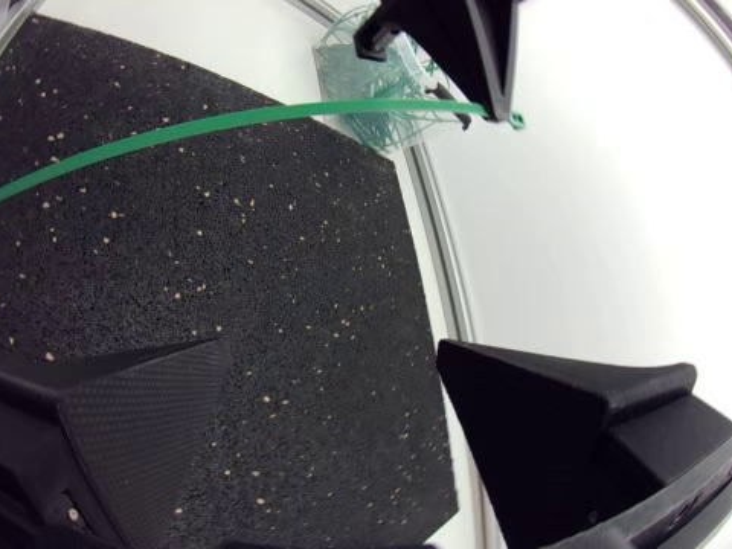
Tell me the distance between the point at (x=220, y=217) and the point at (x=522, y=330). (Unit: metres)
0.503 metres.
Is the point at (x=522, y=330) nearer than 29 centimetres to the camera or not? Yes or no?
No.
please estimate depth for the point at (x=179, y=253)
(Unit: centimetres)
24.6 centimetres.
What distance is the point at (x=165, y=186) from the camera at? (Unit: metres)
0.248 metres.
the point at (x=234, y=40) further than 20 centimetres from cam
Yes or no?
Yes.
